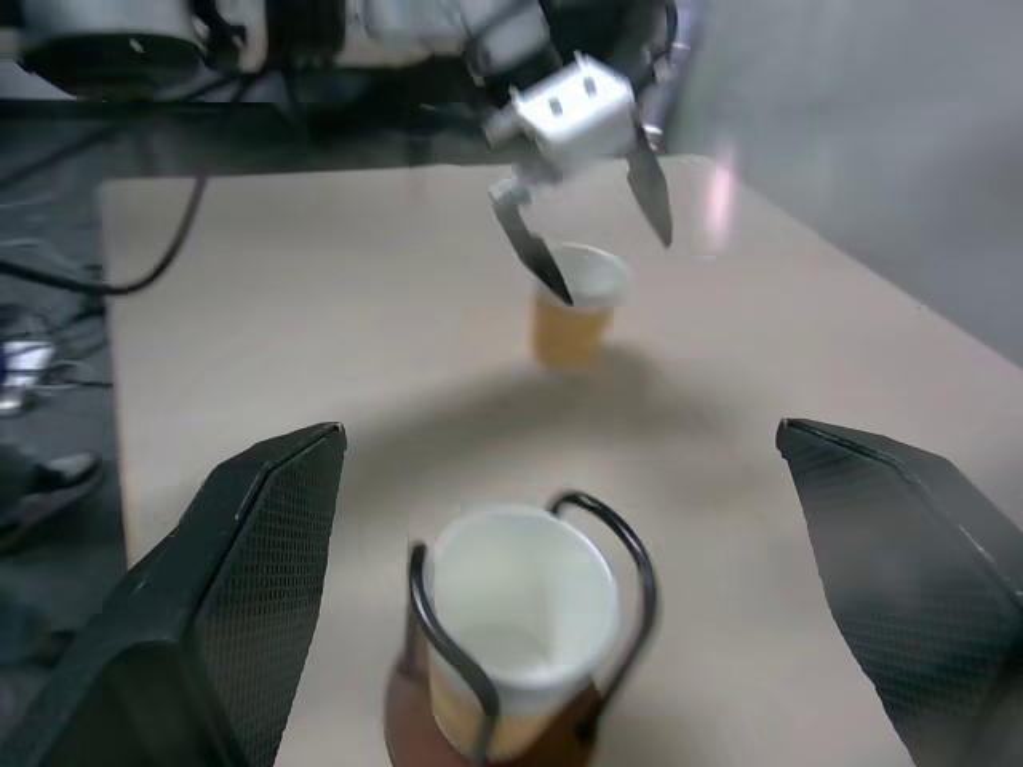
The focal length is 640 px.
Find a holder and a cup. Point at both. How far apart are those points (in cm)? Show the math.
Holder: at (417, 743), depth ≈ 28.0 cm
Cup: at (566, 331), depth ≈ 48.4 cm
Offset across the image ≈ 21.7 cm
Depth offset = 48.4 - 28.0 = 20.4 cm
Distance = √(offset across the image² + depth offset²) = √(21.7² + 20.4²) = 29.8 cm
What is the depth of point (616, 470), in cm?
43.5
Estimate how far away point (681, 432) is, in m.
0.476
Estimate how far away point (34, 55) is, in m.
0.251
